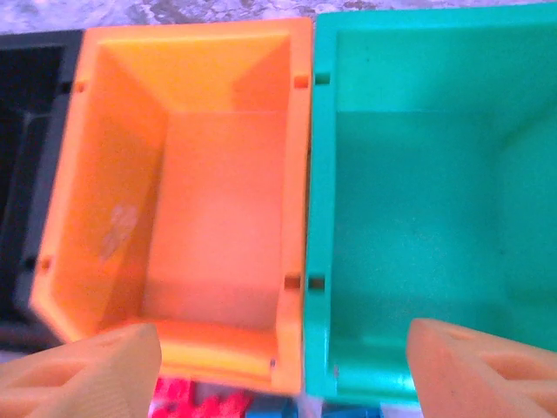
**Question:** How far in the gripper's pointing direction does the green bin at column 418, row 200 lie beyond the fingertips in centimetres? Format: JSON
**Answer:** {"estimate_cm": 12.0}

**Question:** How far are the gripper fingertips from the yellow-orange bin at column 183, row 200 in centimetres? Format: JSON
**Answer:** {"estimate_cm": 15.8}

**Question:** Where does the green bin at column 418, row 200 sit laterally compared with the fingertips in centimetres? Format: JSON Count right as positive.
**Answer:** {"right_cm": 8.4}

